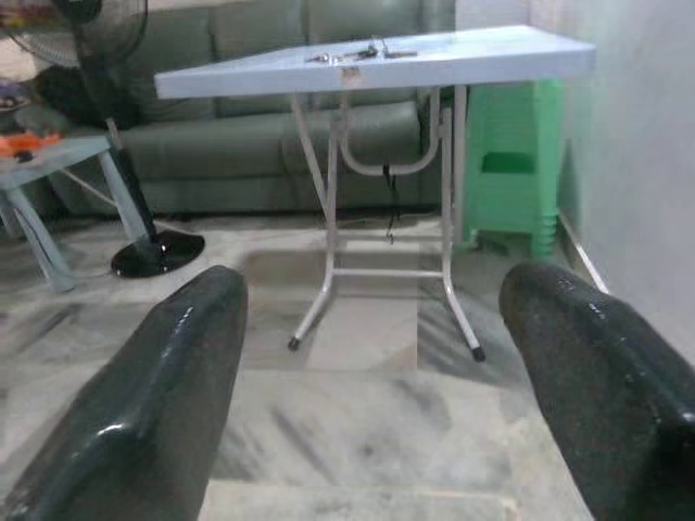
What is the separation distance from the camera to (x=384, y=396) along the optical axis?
1031 mm

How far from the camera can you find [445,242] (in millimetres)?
1216

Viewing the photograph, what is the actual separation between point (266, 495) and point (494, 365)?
23.75 inches

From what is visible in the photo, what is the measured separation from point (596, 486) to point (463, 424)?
95.8 centimetres

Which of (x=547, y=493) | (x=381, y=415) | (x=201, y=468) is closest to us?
(x=201, y=468)

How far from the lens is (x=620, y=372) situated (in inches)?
2.51

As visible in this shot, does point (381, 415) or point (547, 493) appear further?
point (381, 415)

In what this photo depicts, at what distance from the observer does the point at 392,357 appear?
1.15 meters

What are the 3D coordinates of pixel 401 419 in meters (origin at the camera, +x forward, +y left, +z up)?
(0.972, -0.123, -0.367)

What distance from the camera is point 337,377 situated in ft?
3.62

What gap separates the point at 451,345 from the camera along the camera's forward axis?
3.817 ft

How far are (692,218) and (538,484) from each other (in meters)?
0.57

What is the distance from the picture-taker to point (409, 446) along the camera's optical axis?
912 millimetres

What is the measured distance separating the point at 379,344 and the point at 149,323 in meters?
1.15

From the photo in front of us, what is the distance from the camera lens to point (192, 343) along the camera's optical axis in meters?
0.07

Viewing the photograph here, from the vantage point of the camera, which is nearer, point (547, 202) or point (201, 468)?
point (201, 468)

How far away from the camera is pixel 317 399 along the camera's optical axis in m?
1.04

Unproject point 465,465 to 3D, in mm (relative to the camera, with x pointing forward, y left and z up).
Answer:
(866, -236, -419)

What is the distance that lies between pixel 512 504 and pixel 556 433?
34.15 inches

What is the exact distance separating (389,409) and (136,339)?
1.00m

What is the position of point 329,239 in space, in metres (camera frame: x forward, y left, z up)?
(1.303, 0.047, 0.041)

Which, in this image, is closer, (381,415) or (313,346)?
(381,415)

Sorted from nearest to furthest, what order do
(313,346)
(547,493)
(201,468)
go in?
1. (201,468)
2. (547,493)
3. (313,346)
